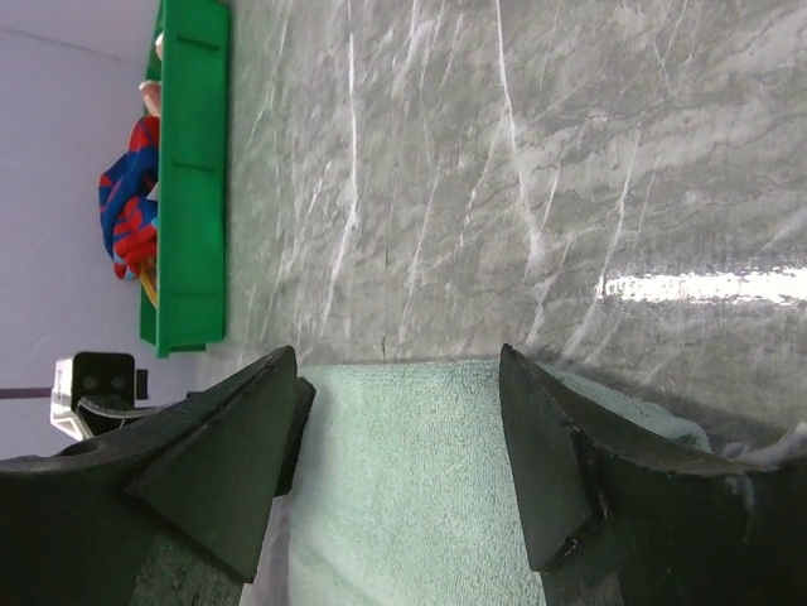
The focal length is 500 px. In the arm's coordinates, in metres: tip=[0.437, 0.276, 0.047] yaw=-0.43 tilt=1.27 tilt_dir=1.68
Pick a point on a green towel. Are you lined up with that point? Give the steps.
Green towel: at (405, 511)
Spot straight below the gripper: (478, 360)
Error right in the image ≈ -0.046 m
Error up in the image ≈ -0.062 m
Image right, in the arm's axes = (cos(yaw), sin(yaw)) = (cos(-0.43), sin(-0.43)) = (0.909, -0.417)
Image up, in the arm's axes = (-sin(yaw), cos(yaw)) = (0.417, 0.909)
Move = error right × image right + error up × image up = -0.046 × (0.909, -0.417) + (-0.062) × (0.417, 0.909) = (-0.068, -0.037) m
Goal = tip + move = (0.437, 0.276) + (-0.068, -0.037) = (0.369, 0.239) m
Length of the move = √((-0.068)² + (-0.037)²) = 0.077 m
Lined up (within 0.02 m)? 0.077 ≥ 0.02, so no
